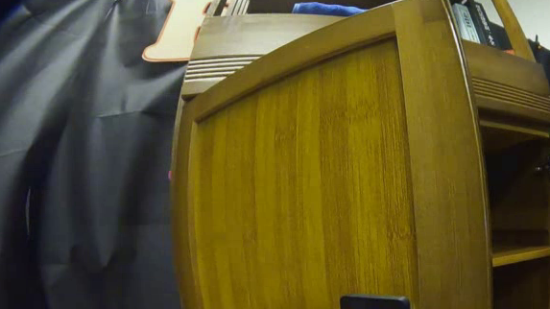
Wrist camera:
Of the shoe cabinet near (514, 196) and the shelf near (525, 253), the more distant from the viewpoint is the shoe cabinet.
The surface at (540, 301) has a depth from the camera of 32.1 cm.
The shelf near (525, 253) and the shoe cabinet near (514, 196) are 17.3 cm apart.
The scene depth at the surface at (171, 307) is 61.2 cm.
Relative to the camera, the surface at (192, 195) sits at a depth of 26.6 cm.
